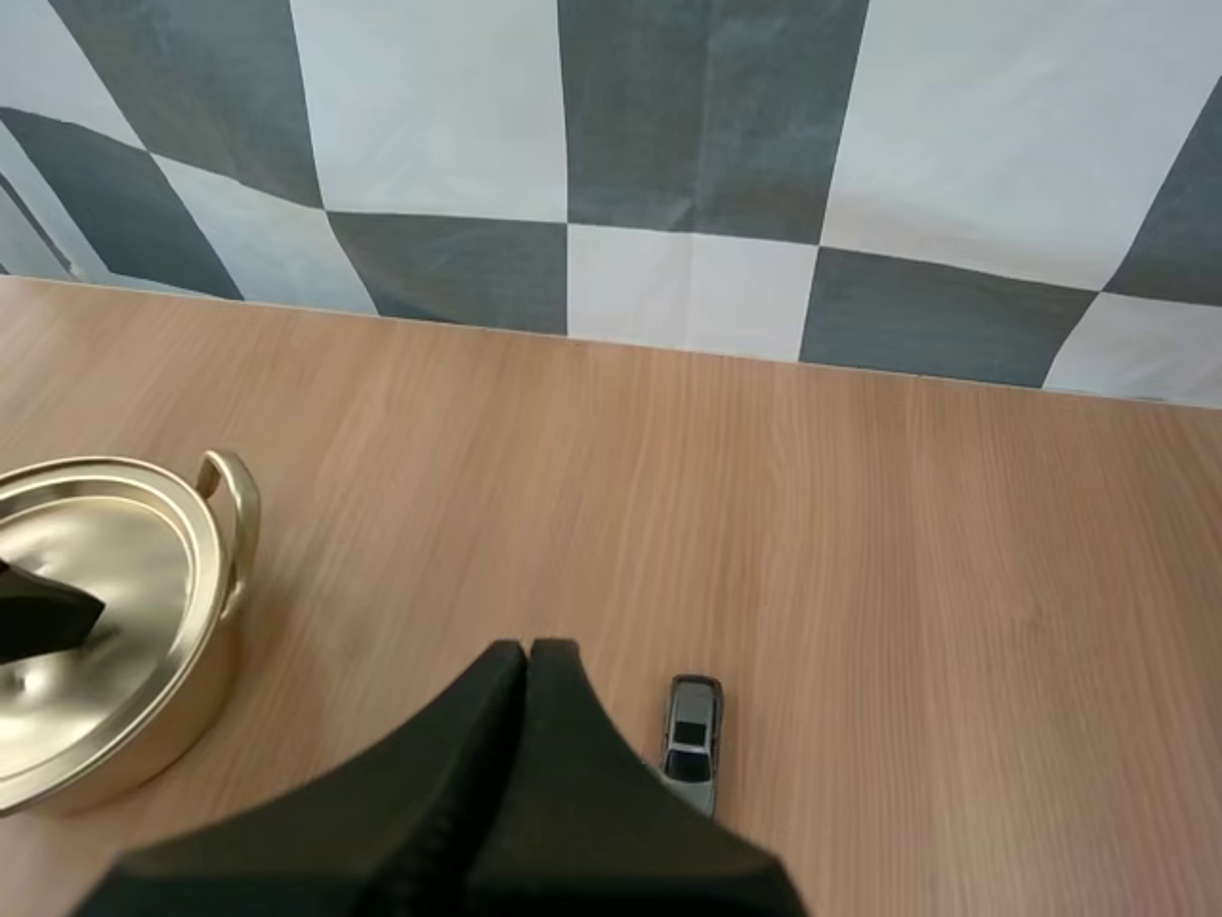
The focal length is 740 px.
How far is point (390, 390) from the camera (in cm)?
48.5
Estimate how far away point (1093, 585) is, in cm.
39.1
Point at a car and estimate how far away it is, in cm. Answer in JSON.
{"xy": [697, 702], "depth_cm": 34.2}
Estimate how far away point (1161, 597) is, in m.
0.387
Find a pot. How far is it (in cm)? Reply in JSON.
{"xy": [100, 715], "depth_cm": 29.8}
